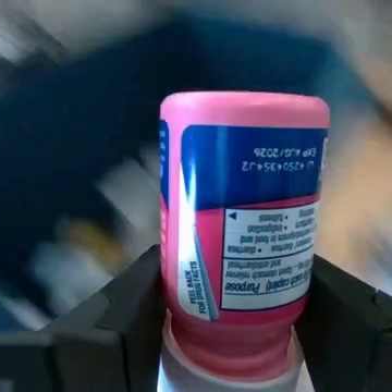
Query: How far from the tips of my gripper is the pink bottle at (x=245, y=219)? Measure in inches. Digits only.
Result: 1.7
